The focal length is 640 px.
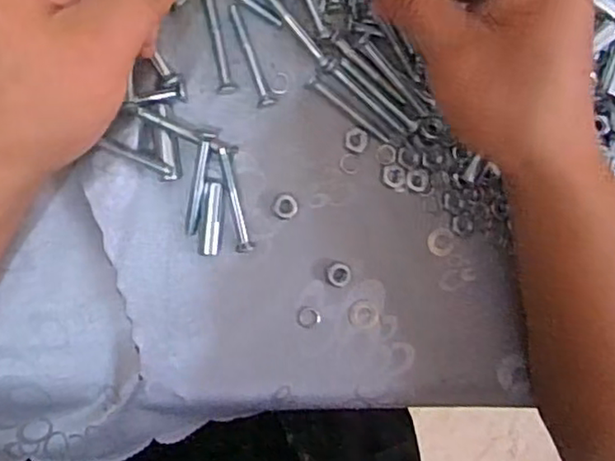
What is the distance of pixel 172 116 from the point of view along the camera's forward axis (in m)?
0.334

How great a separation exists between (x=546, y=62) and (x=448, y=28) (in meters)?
0.042

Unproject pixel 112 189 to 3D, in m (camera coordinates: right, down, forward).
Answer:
(-0.100, -0.021, 0.329)

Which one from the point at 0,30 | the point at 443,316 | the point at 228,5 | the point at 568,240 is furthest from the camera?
the point at 443,316

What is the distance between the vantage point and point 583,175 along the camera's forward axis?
11.17 inches

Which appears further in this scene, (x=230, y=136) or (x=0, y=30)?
(x=230, y=136)

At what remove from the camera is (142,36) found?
9.63 inches

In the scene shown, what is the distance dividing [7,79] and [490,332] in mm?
287

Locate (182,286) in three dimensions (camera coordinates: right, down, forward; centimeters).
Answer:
(-6.7, 3.0, 34.3)

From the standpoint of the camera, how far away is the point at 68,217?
32.9 centimetres

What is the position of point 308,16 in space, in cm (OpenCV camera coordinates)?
(0.1, -11.5, 34.5)

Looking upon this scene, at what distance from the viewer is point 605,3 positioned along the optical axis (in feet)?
1.143

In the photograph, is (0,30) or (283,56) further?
(283,56)

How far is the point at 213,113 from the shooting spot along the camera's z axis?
342 millimetres

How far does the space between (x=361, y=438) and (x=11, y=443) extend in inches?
11.16

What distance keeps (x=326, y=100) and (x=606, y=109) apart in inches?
6.36

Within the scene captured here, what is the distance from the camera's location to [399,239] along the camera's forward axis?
36.3 centimetres

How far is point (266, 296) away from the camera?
1.157 ft

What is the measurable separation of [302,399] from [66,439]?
13.2 cm

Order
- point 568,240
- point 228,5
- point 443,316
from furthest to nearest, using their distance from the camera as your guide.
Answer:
point 443,316, point 228,5, point 568,240

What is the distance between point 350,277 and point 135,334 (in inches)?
4.74

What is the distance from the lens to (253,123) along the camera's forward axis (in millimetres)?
346

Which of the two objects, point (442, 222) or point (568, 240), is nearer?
point (568, 240)
